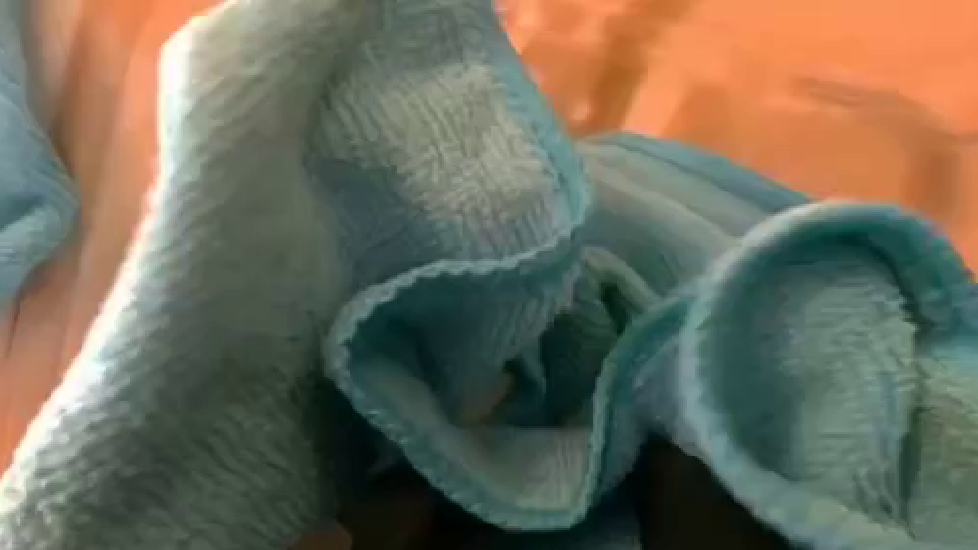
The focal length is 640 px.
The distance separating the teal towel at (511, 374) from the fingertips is 25mm.
